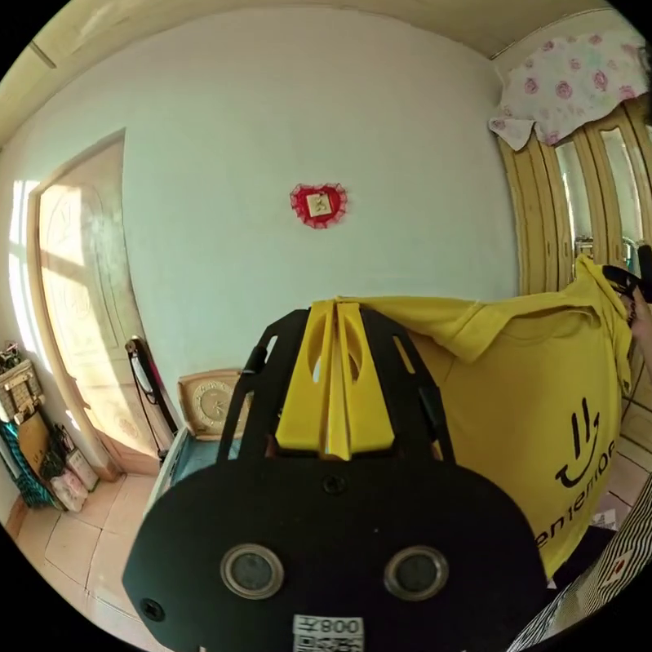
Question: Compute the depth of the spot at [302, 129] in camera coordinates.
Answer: 1027 millimeters

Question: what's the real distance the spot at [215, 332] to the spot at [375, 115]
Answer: 1646 millimeters

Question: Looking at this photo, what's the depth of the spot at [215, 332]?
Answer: 1245 millimeters

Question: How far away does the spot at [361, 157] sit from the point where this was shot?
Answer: 1117 millimeters

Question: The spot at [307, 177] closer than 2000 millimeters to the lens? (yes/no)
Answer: yes

